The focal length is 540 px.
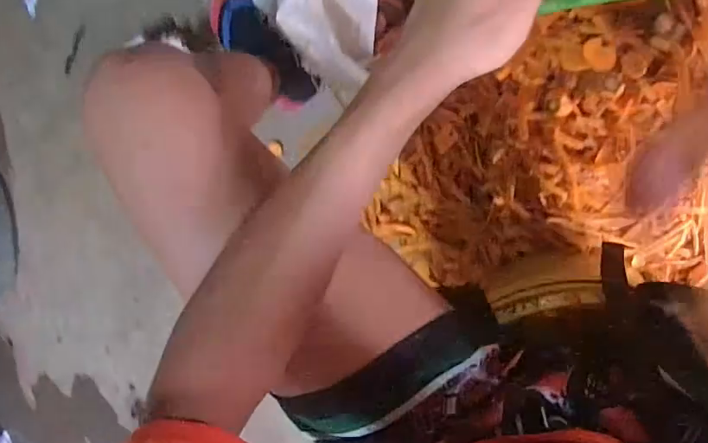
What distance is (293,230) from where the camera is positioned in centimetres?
28.3

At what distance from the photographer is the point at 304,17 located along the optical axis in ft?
1.685

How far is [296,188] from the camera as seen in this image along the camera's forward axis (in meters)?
0.289

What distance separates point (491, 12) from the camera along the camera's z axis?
0.891ft

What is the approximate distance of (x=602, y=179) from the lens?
1.787 ft

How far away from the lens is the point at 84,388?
119.0 centimetres
